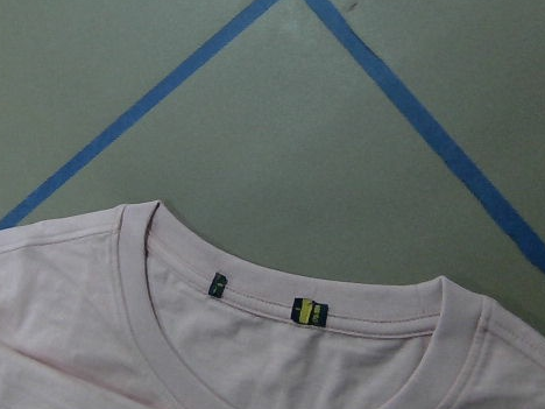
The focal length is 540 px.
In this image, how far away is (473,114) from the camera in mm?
265

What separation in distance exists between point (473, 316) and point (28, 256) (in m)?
0.249

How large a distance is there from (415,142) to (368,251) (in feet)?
0.190

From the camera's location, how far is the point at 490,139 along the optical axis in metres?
0.261

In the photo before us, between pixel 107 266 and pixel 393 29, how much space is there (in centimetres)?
20.1

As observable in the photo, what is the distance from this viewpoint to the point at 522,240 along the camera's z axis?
249 mm

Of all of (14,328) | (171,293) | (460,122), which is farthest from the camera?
(14,328)

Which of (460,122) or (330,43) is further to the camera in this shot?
(330,43)

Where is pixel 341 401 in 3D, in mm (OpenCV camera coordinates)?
(33, 93, 256)

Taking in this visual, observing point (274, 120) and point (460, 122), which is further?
point (274, 120)

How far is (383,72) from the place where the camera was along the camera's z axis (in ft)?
0.920

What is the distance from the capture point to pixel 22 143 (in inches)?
13.18

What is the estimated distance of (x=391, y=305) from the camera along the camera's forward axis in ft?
0.846

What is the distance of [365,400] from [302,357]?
35 millimetres

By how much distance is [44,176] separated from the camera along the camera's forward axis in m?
0.326

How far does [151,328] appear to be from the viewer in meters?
0.288

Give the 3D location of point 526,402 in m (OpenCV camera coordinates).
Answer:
(0.109, 0.085, 0.237)

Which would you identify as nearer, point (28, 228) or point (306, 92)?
point (306, 92)

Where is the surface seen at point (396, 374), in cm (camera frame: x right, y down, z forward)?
(5.7, 7.9, 25.2)

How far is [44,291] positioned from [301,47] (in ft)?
0.670

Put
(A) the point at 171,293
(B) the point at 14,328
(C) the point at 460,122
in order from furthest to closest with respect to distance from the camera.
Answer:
(B) the point at 14,328 → (A) the point at 171,293 → (C) the point at 460,122

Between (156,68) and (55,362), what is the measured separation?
7.17 inches

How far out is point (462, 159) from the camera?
0.263m
